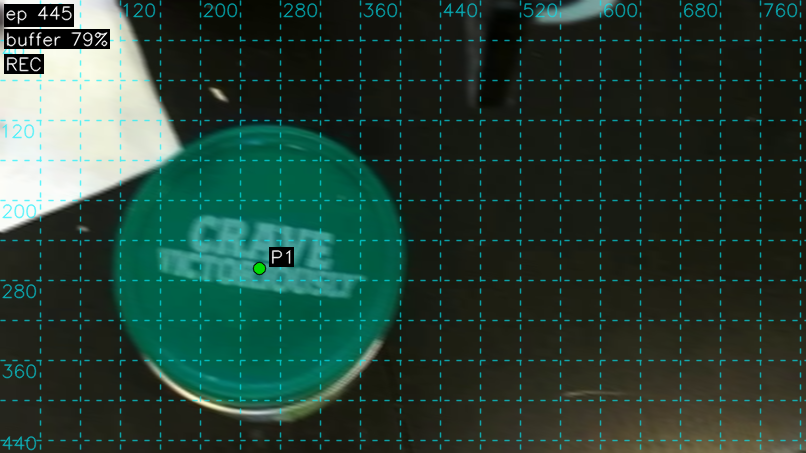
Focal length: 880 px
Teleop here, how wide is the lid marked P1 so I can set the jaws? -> ~0.089m
